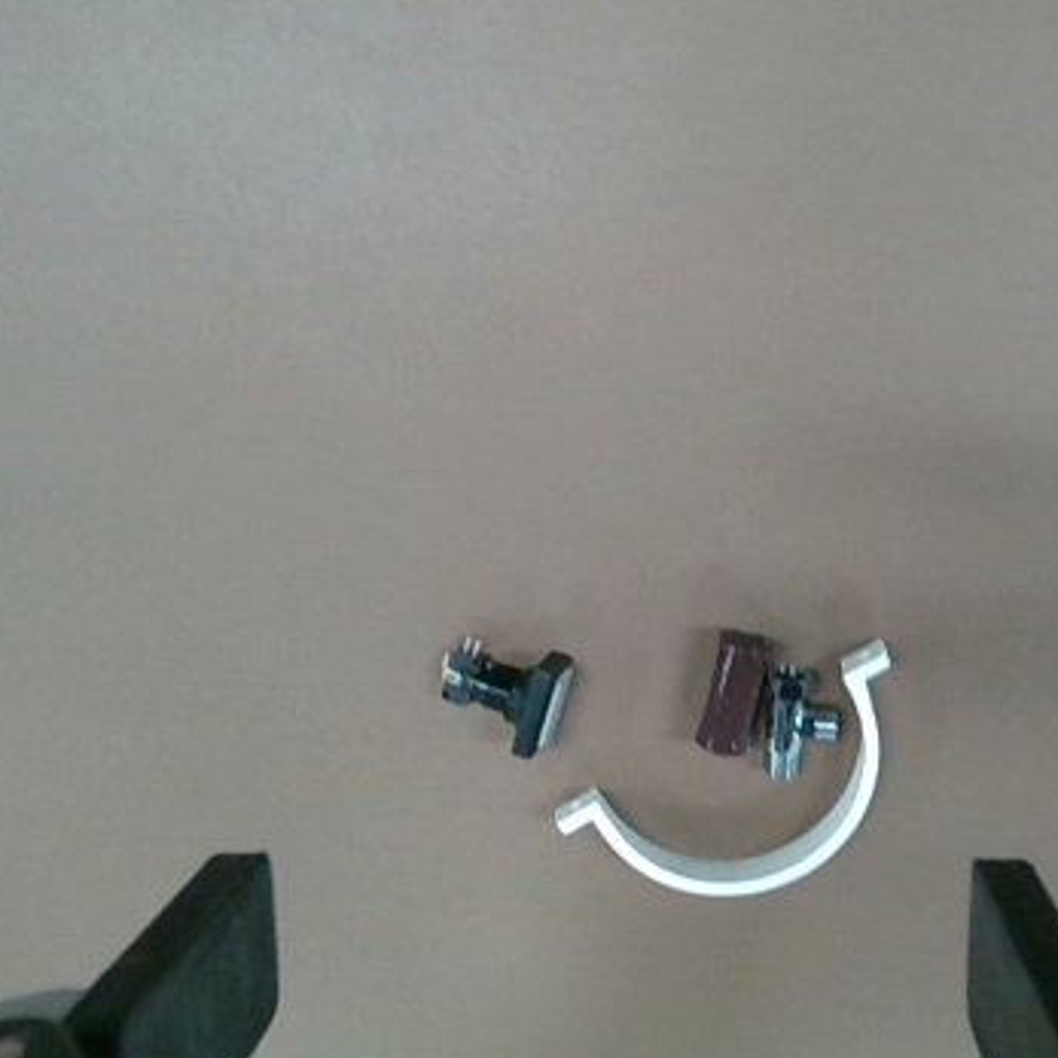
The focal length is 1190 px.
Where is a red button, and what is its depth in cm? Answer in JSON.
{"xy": [745, 690], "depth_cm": 61.5}
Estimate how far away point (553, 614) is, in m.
0.630
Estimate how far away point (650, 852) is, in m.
0.644
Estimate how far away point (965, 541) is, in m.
0.625
